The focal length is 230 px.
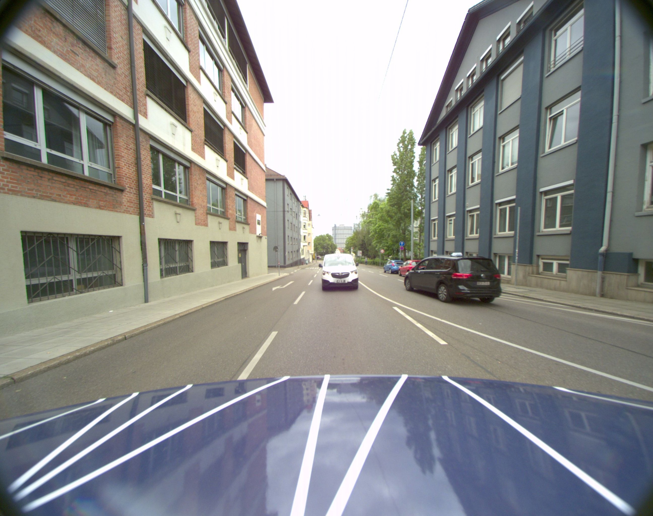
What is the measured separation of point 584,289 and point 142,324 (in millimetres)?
15555

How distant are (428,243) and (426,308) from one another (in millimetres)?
18023

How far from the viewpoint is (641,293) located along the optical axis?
7.56 meters

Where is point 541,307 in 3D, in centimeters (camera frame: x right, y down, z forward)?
(756, 167, 814)

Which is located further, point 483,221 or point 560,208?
point 483,221

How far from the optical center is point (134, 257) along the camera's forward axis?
25.1ft

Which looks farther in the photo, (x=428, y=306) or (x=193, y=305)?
(x=193, y=305)

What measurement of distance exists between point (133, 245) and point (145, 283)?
4.44 feet

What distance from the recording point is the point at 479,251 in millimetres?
15596

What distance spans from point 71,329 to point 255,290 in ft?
26.0

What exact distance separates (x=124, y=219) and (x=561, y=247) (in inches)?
681

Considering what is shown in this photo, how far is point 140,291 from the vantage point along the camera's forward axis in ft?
25.8

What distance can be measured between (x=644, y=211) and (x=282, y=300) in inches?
517

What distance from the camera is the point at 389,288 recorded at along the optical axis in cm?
1221

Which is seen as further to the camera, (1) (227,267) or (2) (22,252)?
(1) (227,267)

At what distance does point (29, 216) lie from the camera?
4993 mm

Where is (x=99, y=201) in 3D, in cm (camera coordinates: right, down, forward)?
(-655, -169, 659)

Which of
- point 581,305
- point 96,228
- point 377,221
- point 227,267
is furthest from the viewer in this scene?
point 377,221

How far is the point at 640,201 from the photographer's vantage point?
7755mm

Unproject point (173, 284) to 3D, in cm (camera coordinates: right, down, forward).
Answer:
(-644, 101, 959)

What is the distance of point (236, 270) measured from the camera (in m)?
16.2

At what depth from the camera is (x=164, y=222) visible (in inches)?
358

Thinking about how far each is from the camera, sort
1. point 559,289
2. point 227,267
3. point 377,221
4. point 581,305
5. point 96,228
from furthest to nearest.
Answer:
point 377,221 → point 227,267 → point 559,289 → point 581,305 → point 96,228
